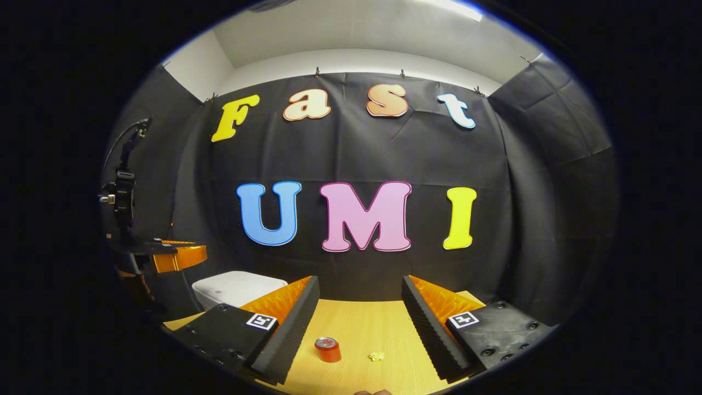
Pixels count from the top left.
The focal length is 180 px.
* **3D dist the wooden worktop at (x=373, y=323) to point (x=430, y=280):** 0.34 metres.
* **estimated depth of the wooden worktop at (x=373, y=323):** 0.52 metres.
* **point (x=258, y=172) depth:** 0.68 metres.
